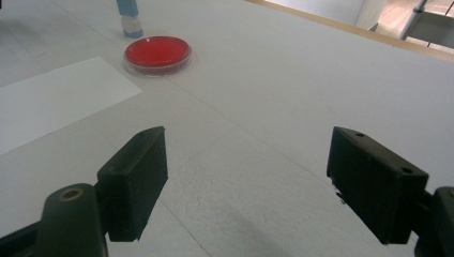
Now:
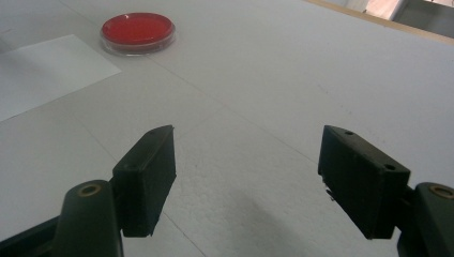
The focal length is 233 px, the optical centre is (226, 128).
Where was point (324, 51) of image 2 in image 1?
[333, 72]
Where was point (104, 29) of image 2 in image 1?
[127, 52]
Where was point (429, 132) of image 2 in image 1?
[436, 152]
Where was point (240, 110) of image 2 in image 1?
[252, 130]
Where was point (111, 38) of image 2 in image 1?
[133, 60]
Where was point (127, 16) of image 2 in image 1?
[148, 40]
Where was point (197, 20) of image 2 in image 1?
[212, 42]
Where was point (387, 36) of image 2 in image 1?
[395, 56]
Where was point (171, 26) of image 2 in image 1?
[188, 48]
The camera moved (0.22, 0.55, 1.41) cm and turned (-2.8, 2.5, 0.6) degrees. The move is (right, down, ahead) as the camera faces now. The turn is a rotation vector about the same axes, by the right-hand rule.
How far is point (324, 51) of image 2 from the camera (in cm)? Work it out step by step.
Same point in image 1: (333, 72)
Lens distortion: small
Without the rotation = (333, 72) rotated by (2.8, -2.5, -0.6) degrees = (322, 60)
Parallax in y = 60 - 51 = 9 px, too small to triangulate
Depth by eye ~ 27.3 cm
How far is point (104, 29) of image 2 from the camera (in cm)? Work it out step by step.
Same point in image 1: (127, 52)
Lens distortion: small
Without the rotation = (127, 52) rotated by (2.8, -2.5, -0.6) degrees = (112, 39)
Parallax in y = 39 - 29 = 10 px
Pixels from centre = 39 - 128 = -89 px
Depth = (focal length * move down - pixels from centre * move ahead) / parallax = (233 * 0.55 - (-89) * 1.41) / 10 = (128.15 - (-125.49)) / 10 = 253.64 / 10 = 25.4 cm
